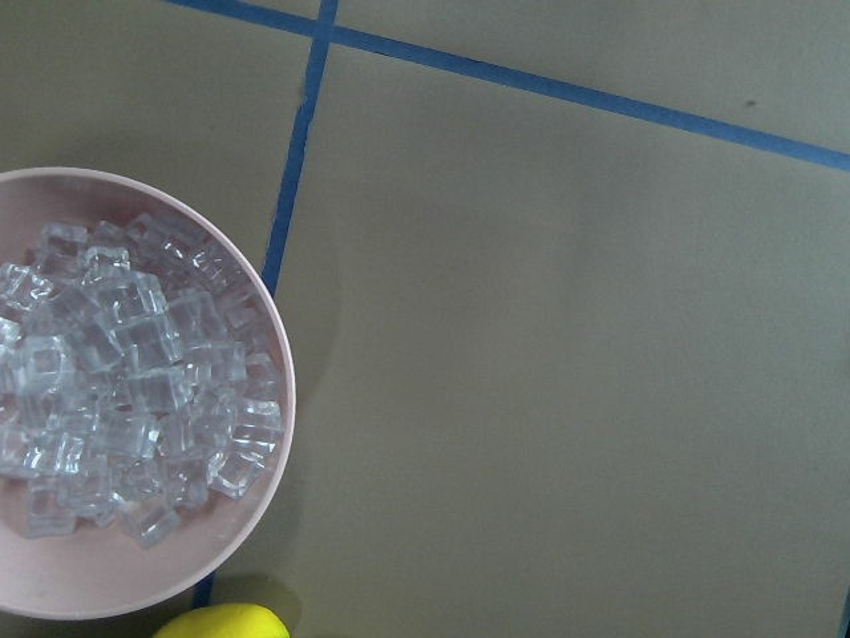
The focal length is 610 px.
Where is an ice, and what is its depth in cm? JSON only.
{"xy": [48, 519], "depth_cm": 31.7}
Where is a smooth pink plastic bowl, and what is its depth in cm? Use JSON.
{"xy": [93, 572], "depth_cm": 30.7}
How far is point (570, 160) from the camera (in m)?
0.372
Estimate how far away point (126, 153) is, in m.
0.359
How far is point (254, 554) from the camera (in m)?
0.376
